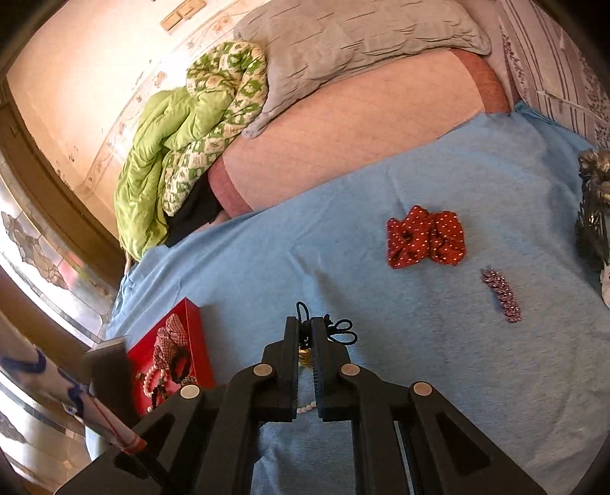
Please tell me the depth of the spot at 343,215 as seen from the camera. 14 inches
Say which is nearer to the lens: the spot at 137,264 or the spot at 281,396. the spot at 281,396
What depth would a depth sensor at the camera report for the spot at 288,140? 18 inches
Depth reading at the spot at 222,292? 16 inches
